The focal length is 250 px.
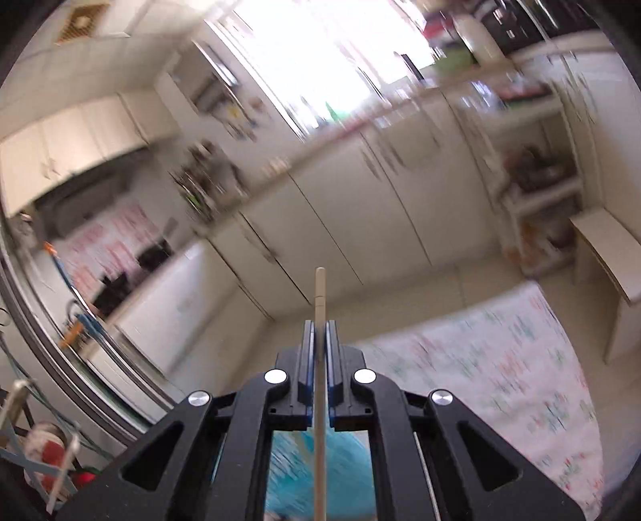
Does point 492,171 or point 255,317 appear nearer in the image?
point 492,171

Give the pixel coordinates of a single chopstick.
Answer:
(320, 292)

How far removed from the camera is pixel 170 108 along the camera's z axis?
1.449m

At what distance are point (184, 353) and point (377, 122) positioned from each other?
1350 mm

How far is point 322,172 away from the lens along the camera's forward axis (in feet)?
3.259

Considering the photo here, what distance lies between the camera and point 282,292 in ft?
4.841

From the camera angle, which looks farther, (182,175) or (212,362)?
(182,175)

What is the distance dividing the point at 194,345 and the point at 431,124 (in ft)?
4.712

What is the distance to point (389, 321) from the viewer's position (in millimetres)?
1060

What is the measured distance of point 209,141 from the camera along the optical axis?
156.0 cm

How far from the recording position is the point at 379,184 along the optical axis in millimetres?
946

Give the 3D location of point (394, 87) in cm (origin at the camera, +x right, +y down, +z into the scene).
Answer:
(42.5, -104.2, 109.5)

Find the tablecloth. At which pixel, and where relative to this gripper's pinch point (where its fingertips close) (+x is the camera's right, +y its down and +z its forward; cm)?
[501,372], offset (22.4, 9.4, 9.7)

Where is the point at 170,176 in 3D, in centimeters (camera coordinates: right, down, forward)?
(-128.6, -78.4, 171.2)

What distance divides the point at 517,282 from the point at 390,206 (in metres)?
0.622

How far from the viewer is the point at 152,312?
0.963 m

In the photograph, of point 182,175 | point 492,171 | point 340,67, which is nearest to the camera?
point 492,171

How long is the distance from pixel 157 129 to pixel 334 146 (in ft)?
4.978

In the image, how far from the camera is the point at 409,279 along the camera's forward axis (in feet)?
3.836

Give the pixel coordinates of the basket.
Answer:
(343,473)
